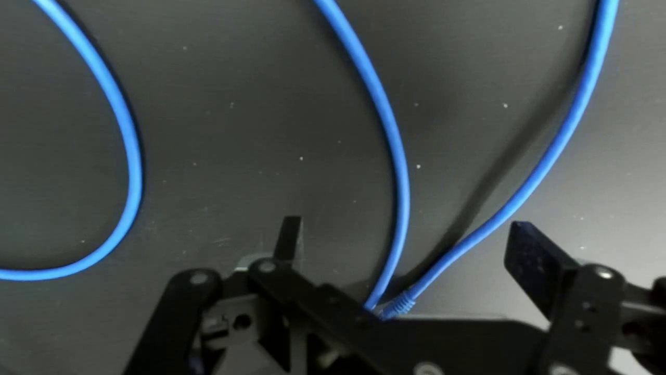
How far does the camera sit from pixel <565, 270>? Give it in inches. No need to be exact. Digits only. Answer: 5
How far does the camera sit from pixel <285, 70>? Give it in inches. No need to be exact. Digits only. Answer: 6
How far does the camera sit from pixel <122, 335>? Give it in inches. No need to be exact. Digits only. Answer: 10
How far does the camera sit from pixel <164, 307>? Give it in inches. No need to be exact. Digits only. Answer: 4
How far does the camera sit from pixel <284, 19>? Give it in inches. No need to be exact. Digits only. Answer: 6
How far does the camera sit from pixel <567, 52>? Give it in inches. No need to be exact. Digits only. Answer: 6
